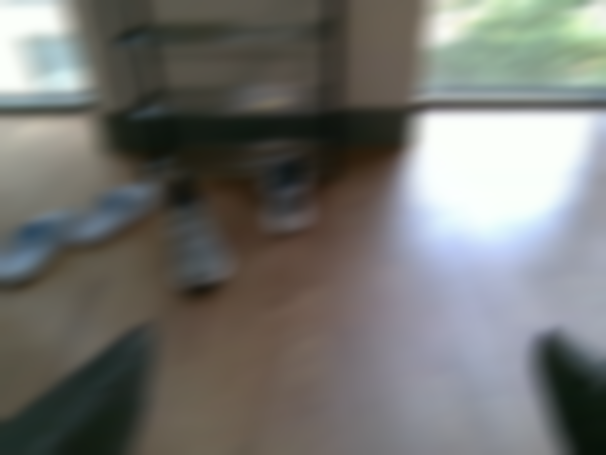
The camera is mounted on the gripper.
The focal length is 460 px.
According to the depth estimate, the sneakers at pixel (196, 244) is 94.6 cm from the camera.
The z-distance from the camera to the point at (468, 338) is 79.0 cm.
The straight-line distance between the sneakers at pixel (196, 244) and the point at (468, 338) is 54.9 cm.
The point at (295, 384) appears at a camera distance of 72.4 cm.
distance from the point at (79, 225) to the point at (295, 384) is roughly 66.2 cm
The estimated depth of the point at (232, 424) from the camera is 67.0 cm.
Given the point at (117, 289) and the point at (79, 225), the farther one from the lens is the point at (79, 225).
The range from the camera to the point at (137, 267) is 97.1 cm.
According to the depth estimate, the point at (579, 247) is 99.3 cm from the camera.
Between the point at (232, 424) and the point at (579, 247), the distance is 81.4 cm.
